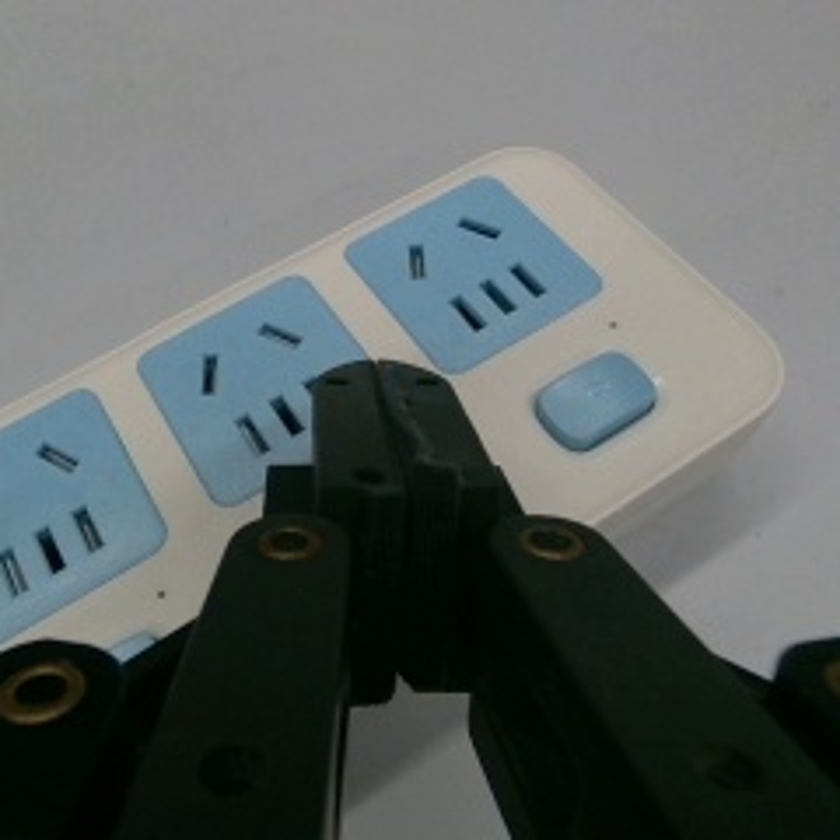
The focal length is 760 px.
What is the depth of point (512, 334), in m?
0.126
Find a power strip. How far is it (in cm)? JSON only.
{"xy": [40, 533], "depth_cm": 11.7}
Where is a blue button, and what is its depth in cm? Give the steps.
Pixel: (596, 397)
Edge pixels: (574, 368), (617, 433)
Size in the image = √((617 - 574)² + (433 - 368)²) = 78 px
Physical size ≈ 1.2 cm
Distance = focal length × physical size / size in the image = 760 × 1.2 / 78 = 11.7 cm
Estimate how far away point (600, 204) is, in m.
0.138
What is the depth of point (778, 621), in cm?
12.8
